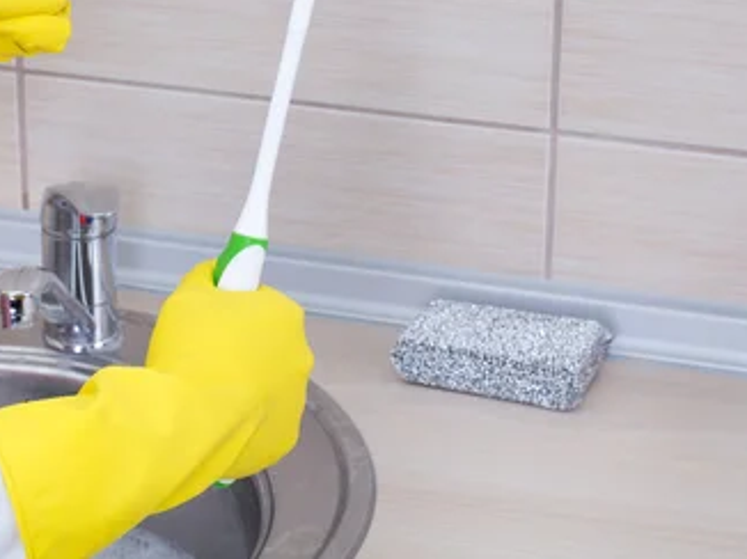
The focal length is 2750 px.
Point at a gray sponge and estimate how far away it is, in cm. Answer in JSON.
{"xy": [502, 353], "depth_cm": 160.2}
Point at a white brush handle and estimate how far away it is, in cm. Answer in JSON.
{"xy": [257, 200], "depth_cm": 143.0}
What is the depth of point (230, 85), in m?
1.72
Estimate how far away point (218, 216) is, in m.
1.75
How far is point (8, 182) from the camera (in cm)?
180.6
